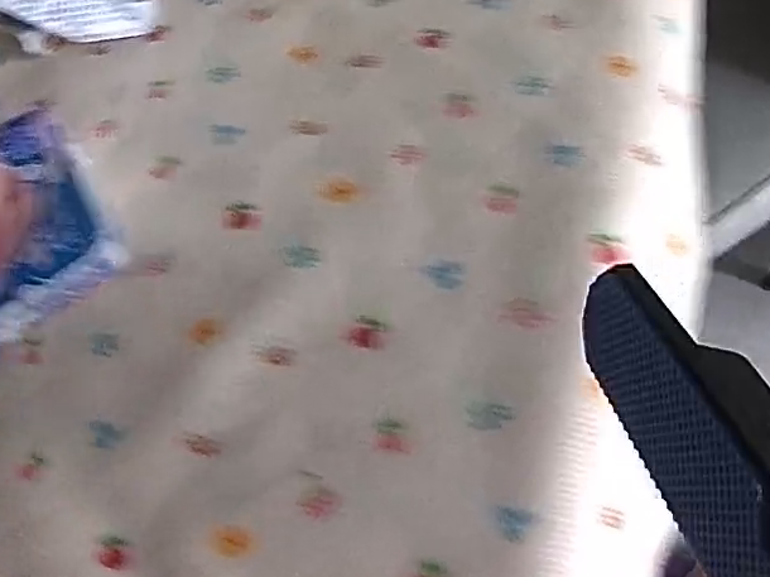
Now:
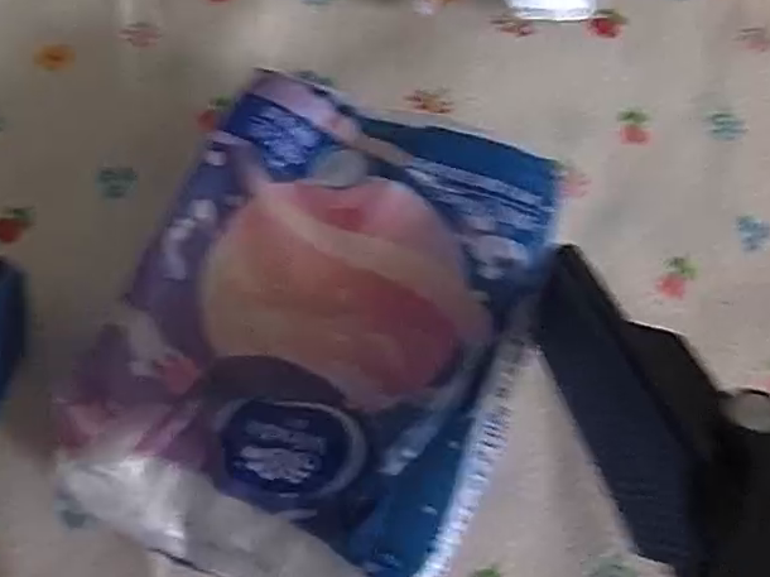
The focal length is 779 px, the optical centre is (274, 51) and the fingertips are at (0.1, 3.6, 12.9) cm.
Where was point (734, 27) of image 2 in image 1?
[245, 10]
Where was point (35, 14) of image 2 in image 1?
out of view
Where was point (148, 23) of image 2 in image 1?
out of view
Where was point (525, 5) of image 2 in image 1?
[81, 35]
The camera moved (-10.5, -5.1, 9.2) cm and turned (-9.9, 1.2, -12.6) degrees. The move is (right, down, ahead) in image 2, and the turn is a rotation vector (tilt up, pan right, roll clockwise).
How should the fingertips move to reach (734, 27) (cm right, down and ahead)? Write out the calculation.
In image 1: (245, 10)
Lens distortion: too large to triangulate
Estimated depth ≈ 14.7 cm
Right of the camera ≈ 9.9 cm
Down from the camera ≈ -0.5 cm
Offset = (right, down, depth) - fingertips = (9.9, -0.5, 14.7) - (0.1, 3.6, 12.9) = (9.8, -4.1, 1.8) cm
Between the fingers? no
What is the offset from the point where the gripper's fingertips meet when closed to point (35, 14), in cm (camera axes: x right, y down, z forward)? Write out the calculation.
In image 1: out of view, so can't triangulate
Estimated depth ≈ 16.6 cm
Right of the camera ≈ -5.3 cm
Down from the camera ≈ -0.8 cm
Offset = (right, down, depth) - fingertips = (-5.3, -0.8, 16.6) - (0.1, 3.6, 12.9) = (-5.4, -4.4, 3.7) cm
Between the fingers? no
